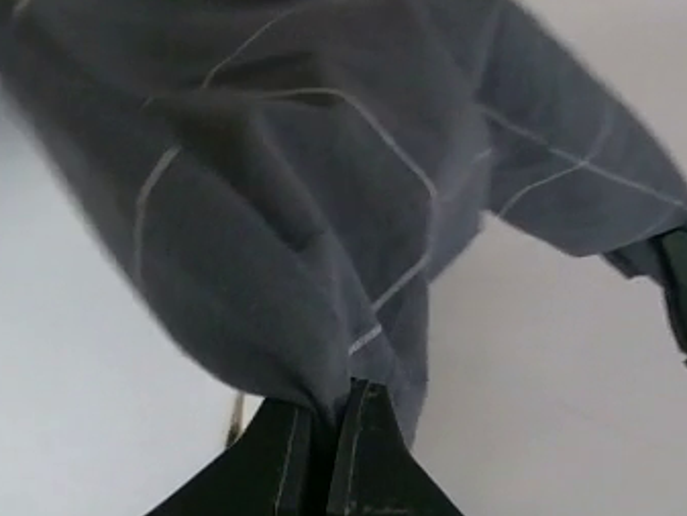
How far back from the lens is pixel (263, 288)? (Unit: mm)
143 mm
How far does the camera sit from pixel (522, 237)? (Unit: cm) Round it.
91 cm
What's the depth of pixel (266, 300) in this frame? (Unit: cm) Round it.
14 cm
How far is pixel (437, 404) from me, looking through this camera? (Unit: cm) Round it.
96 cm
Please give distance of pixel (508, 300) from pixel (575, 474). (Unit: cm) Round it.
21 cm
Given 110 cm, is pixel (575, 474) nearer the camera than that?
yes
